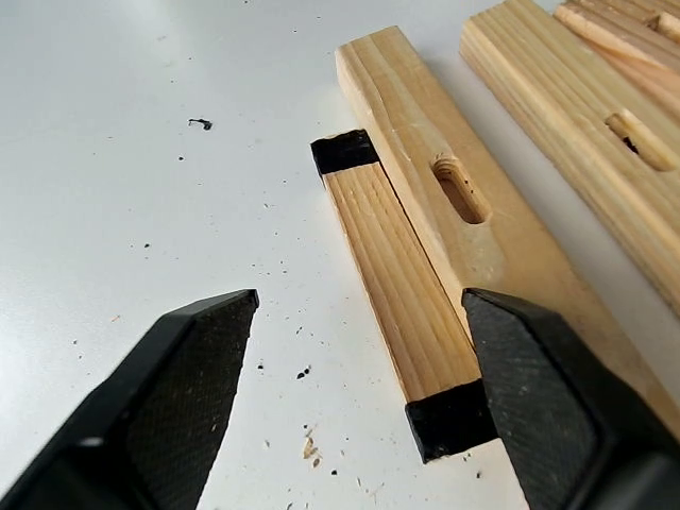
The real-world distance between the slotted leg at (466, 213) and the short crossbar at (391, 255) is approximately 1.2 in.
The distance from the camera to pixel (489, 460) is 3.7 in.
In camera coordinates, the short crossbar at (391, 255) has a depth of 4.9 in.
